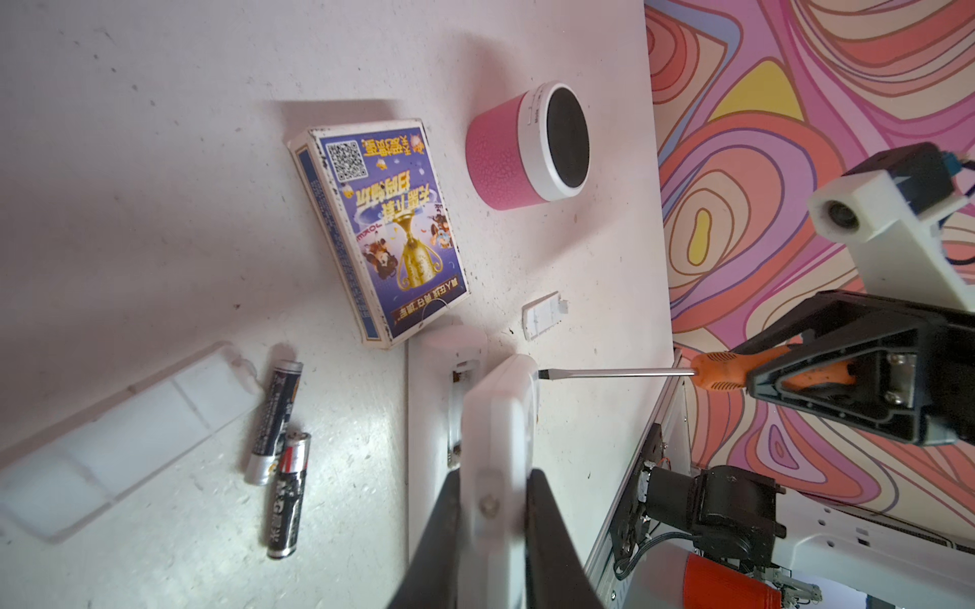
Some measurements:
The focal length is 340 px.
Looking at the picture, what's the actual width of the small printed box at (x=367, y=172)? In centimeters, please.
Around 6.0 centimeters.
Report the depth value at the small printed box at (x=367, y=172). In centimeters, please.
Around 14.5 centimeters.
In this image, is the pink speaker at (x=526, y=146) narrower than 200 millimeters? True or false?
True.
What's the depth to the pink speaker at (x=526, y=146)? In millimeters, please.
Around 189 millimeters.
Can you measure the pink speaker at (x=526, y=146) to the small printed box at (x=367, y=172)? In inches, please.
Around 3.5 inches.
